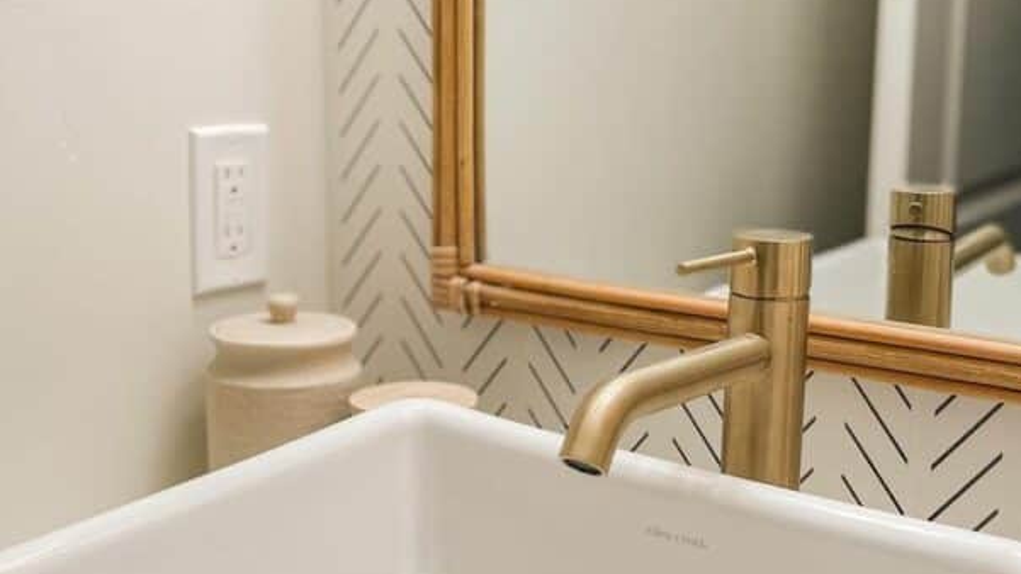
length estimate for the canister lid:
0.09 metres
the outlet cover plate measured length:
0.11 metres
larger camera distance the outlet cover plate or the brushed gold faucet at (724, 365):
The outlet cover plate
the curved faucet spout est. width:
0.02 metres
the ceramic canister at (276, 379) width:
0.11 metres
